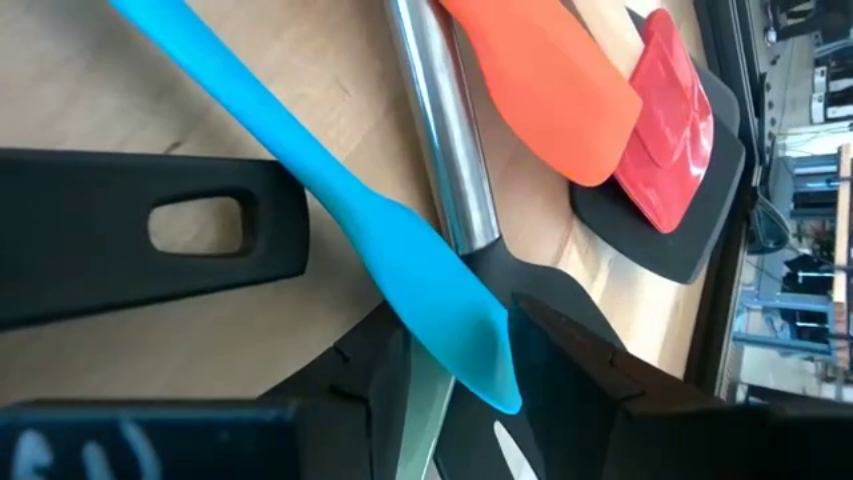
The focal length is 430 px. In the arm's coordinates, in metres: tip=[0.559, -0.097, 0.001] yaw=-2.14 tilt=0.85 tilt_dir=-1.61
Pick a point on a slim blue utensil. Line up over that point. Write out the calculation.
Slim blue utensil: at (451, 314)
Going straight down, the gripper lands at: (419, 306)
Gap right in the image ≈ -0.015 m, ignoring height (the point only appears right of the landing spot because of the viewpoint)
Gap up in the image ≈ 0.002 m
Image right, in the arm's axes = (cos(yaw), sin(yaw)) = (cos(-2.14), sin(-2.14)) = (-0.539, -0.842)
Image up, in the arm's axes = (-sin(yaw), cos(yaw)) = (0.842, -0.539)
Move = gap right × image right + gap up × image up = -0.015 × (-0.539, -0.842) + 0.002 × (0.842, -0.539) = (0.010, 0.012) m
Goal = tip + move = (0.559, -0.097) + (0.010, 0.012) = (0.569, -0.085) m
Length of the move = √(0.010² + 0.012²) = 0.016 m
Already lined up (within 0.02 m)? 0.016 < 0.02, so yes
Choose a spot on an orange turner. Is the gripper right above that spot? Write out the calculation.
Orange turner: at (564, 98)
Going straight down, the gripper lands at: (419, 306)
Gap right in the image ≈ 0.022 m
Gap up in the image ≈ 0.057 m
Image right, in the arm's axes = (cos(yaw), sin(yaw)) = (cos(-2.14), sin(-2.14)) = (-0.539, -0.842)
Image up, in the arm's axes = (-sin(yaw), cos(yaw)) = (0.842, -0.539)
Move = gap right × image right + gap up × image up = 0.022 × (-0.539, -0.842) + 0.057 × (0.842, -0.539) = (0.036, -0.049) m
Goal = tip + move = (0.559, -0.097) + (0.036, -0.049) = (0.595, -0.146) m
Length of the move = √(0.036² + (-0.049)²) = 0.061 m
Lined up (within 0.02 m)? 0.061 ≥ 0.02, so no
